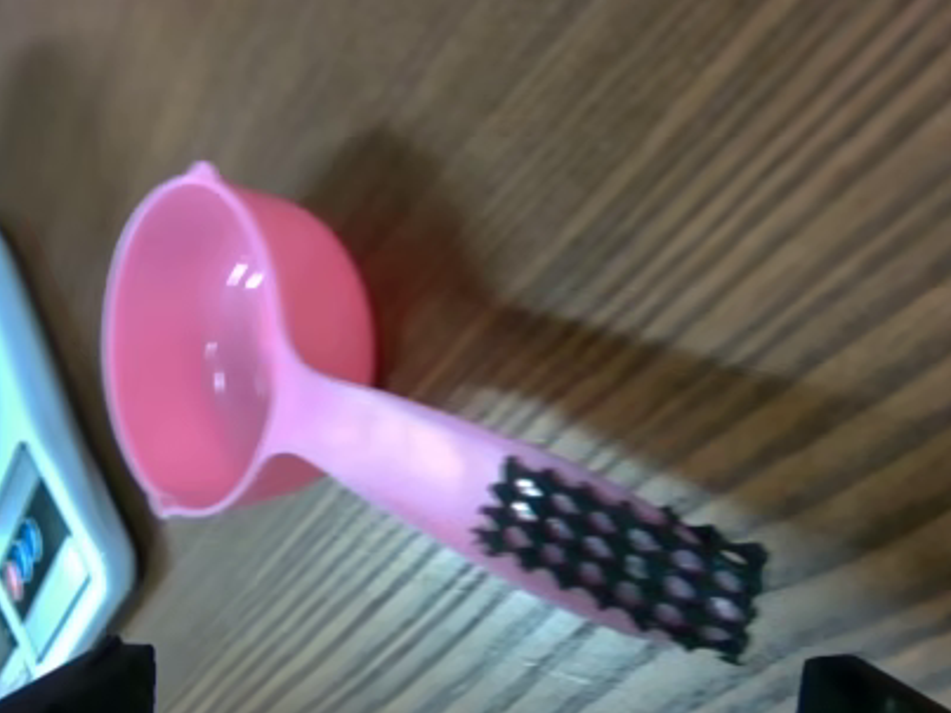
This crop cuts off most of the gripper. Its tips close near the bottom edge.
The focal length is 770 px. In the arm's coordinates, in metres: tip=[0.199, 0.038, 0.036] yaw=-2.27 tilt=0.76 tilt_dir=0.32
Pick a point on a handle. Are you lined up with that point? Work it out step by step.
Handle: at (643, 572)
Where the gripper would land if lowered straight down: (656, 597)
Gap right in the image ≈ 0.012 m
Gap up in the image ≈ 0.013 m
Image right, in the arm's axes = (cos(yaw), sin(yaw)) = (cos(-2.27), sin(-2.27)) = (-0.644, -0.765)
Image up, in the arm's axes = (-sin(yaw), cos(yaw)) = (0.765, -0.644)
Move = gap right * image right + gap up * image up = 0.012 * (-0.644, -0.765) + 0.013 * (0.765, -0.644) = (0.002, -0.018) m
Goal = tip + move = (0.199, 0.038) + (0.002, -0.018) = (0.201, 0.020) m
Length of the move = sqrt(0.002^2 + (-0.018)^2) = 0.018 m
Lined up (within 0.02 m)? 0.018 < 0.02, so yes
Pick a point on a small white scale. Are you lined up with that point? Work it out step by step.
Small white scale: at (8, 527)
Where the gripper would land if lowered straight down: (656, 597)
Gap right in the image ≈ -0.241 m
Gap up in the image ≈ -0.018 m (measured in the arm's xy plane; from this camera angle, the point appears above the landing spot)
Image right, in the arm's axes = (cos(yaw), sin(yaw)) = (cos(-2.27), sin(-2.27)) = (-0.644, -0.765)
Image up, in the arm's axes = (-sin(yaw), cos(yaw)) = (0.765, -0.644)
Move = gap right * image right + gap up * image up = -0.241 * (-0.644, -0.765) + (-0.018) * (0.765, -0.644) = (0.141, 0.196) m
Goal = tip + move = (0.199, 0.038) + (0.141, 0.196) = (0.340, 0.234) m
Length of the move = sqrt(0.141^2 + 0.196^2) = 0.241 m
Lined up (within 0.02 m)? 0.241 >= 0.02, so no
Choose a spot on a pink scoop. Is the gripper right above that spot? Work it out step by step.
Pink scoop: at (239, 414)
Where the gripper would land if lowered straight down: (656, 597)
Gap right in the image ≈ -0.105 m
Gap up in the image ≈ 0.028 m
Image right, in the arm's axes = (cos(yaw), sin(yaw)) = (cos(-2.27), sin(-2.27)) = (-0.644, -0.765)
Image up, in the arm's axes = (-sin(yaw), cos(yaw)) = (0.765, -0.644)
Move = gap right * image right + gap up * image up = -0.105 * (-0.644, -0.765) + 0.028 * (0.765, -0.644) = (0.089, 0.062) m
Goal = tip + move = (0.199, 0.038) + (0.089, 0.062) = (0.288, 0.100) m
Length of the move = sqrt(0.089^2 + 0.062^2) = 0.108 m
Lined up (within 0.02 m)? 0.108 >= 0.02, so no
